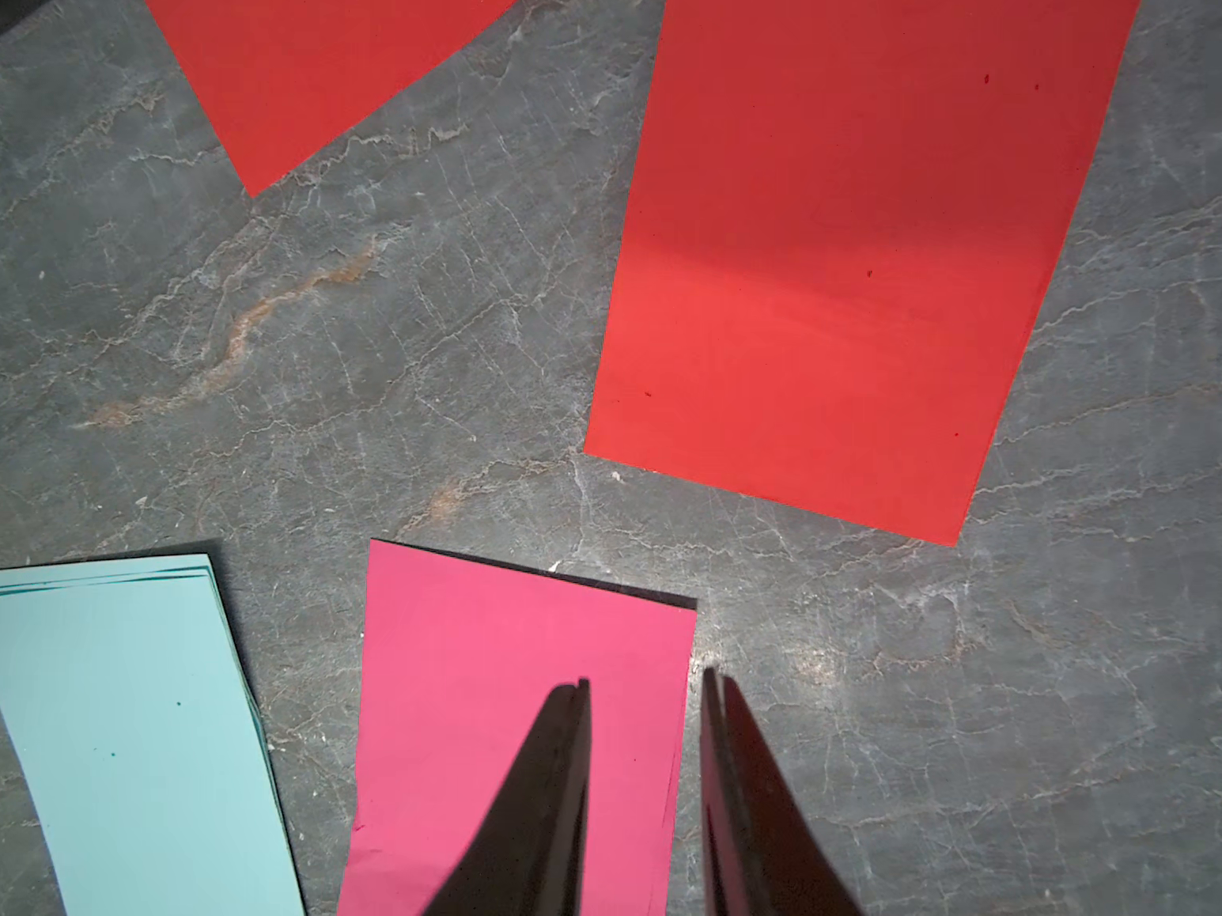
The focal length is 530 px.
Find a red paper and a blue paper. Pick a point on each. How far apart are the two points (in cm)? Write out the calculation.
Red paper: pixel (872, 126), depth ≈ 19.1 cm
Blue paper: pixel (129, 713), depth ≈ 26.9 cm
Gap in the image plane ≈ 41.6 cm
Depth gap = 26.9 − 19.1 = 7.8 cm
Distance = √(gap in the image plane² + depth gap²) = √(41.6² + 7.8²) = 42.3 cm
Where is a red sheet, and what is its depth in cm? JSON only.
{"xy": [297, 47], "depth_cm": 21.3}
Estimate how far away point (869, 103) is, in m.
0.19
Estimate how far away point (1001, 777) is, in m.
0.22
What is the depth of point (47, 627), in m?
0.27
